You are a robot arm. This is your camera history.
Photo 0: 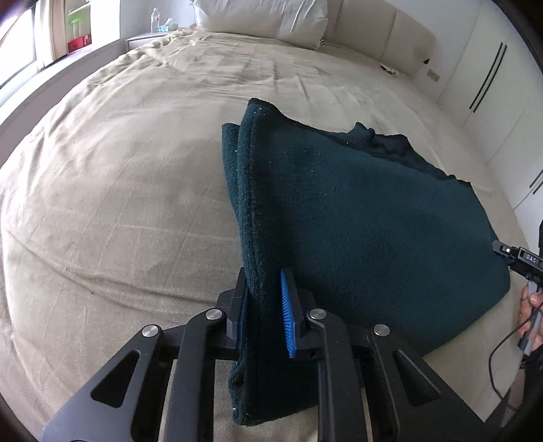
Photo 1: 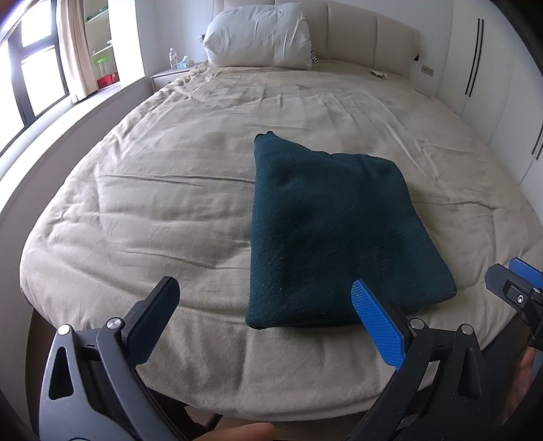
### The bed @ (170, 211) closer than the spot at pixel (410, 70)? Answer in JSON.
{"result": true}

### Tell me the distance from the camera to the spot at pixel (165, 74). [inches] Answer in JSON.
{"result_in": 50.9}

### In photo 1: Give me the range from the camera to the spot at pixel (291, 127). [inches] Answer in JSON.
{"result_in": 17.1}

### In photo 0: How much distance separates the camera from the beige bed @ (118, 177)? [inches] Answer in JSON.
{"result_in": 5.6}

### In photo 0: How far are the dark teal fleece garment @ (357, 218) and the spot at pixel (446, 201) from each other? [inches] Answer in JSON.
{"result_in": 7.5}

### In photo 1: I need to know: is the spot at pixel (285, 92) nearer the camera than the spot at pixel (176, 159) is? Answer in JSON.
{"result": false}

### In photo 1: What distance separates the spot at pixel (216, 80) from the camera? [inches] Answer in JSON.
{"result_in": 29.0}

